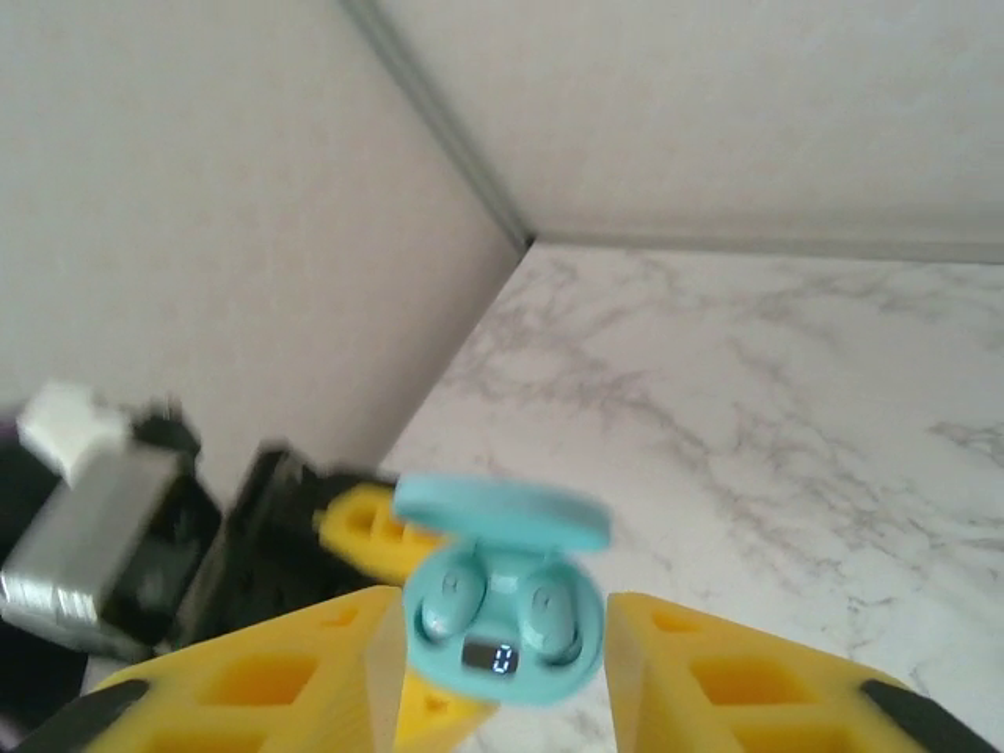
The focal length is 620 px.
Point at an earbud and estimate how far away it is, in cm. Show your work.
Pixel: (451, 604)
Endpoints: (429, 636), (479, 564)
Size in the image = √((479 - 429)² + (636 - 564)²) = 88 px
True size ≈ 2.3 cm
Distance from the camera = focal length · true size / size in the image = 620 · 2.3 / 88 = 16.2 cm
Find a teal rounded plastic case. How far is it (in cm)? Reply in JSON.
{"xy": [521, 526], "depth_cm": 15.6}
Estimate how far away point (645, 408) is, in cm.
62.4
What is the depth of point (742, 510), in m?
0.510
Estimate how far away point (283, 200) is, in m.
0.708
